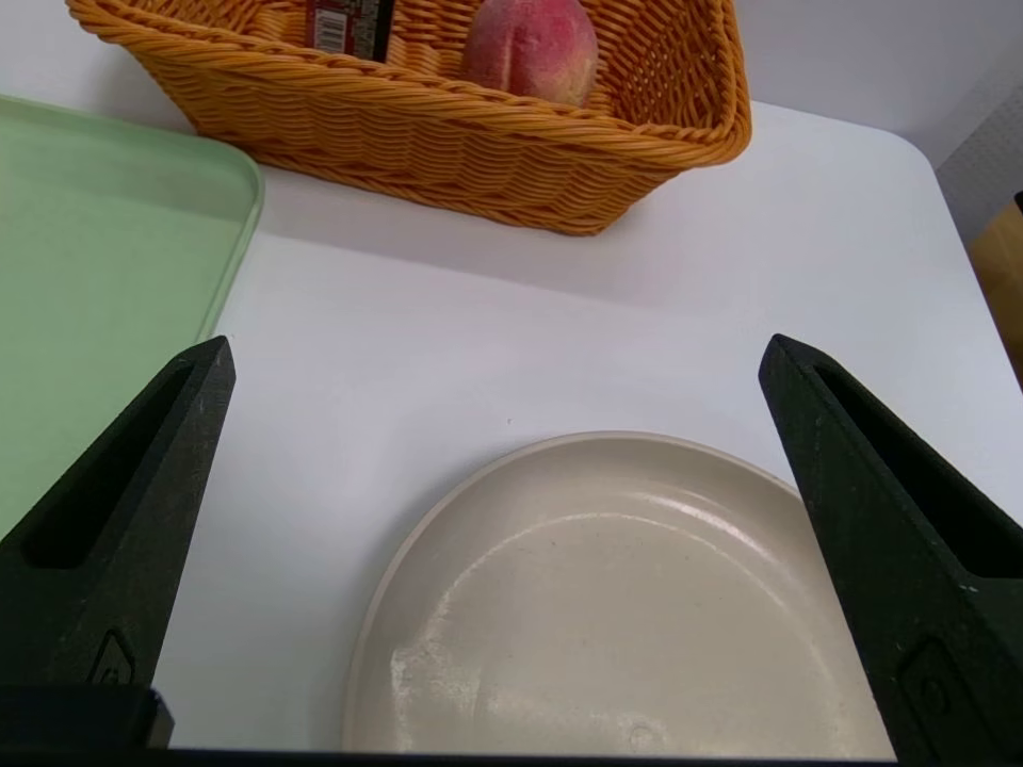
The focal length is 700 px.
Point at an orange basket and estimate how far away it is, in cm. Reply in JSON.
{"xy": [422, 136], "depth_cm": 31.5}
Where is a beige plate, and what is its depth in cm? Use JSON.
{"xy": [606, 614], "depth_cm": 25.5}
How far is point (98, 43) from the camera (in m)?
0.403
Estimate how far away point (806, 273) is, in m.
0.392
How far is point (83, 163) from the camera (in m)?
0.348
